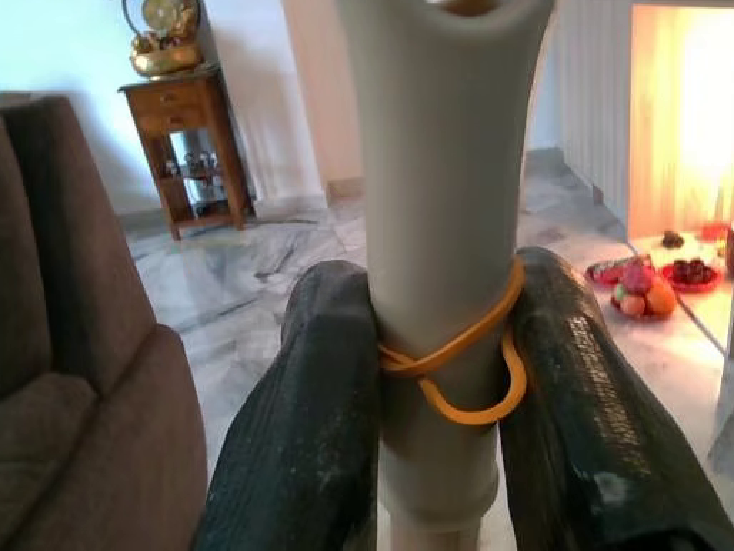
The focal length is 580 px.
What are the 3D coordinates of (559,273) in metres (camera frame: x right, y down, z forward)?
(0.027, 0.000, 0.080)

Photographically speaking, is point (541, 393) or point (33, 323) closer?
point (541, 393)

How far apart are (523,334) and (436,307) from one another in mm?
11

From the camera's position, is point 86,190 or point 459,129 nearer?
point 459,129

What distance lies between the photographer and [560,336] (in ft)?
0.222

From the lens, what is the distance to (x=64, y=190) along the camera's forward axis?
817 mm

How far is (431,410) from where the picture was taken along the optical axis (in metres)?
0.080

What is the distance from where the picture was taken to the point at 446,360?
0.075 m

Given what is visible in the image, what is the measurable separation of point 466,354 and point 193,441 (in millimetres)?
979

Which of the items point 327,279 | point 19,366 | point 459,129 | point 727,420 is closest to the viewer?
point 459,129

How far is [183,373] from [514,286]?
3.119 feet

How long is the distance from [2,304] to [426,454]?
2.754ft

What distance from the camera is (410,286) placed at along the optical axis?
0.237ft

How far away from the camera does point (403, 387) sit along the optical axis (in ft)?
0.260

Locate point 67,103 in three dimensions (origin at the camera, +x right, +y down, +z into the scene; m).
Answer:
(-0.425, -0.246, 0.837)

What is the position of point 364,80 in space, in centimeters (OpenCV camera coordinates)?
(0.0, -2.1, 6.2)

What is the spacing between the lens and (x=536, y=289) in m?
0.076

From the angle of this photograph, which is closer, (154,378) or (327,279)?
(327,279)

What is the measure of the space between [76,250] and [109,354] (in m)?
0.151

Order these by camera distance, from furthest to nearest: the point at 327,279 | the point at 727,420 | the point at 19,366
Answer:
1. the point at 727,420
2. the point at 19,366
3. the point at 327,279

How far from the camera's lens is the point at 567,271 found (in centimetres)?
8.1

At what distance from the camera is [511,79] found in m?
0.061
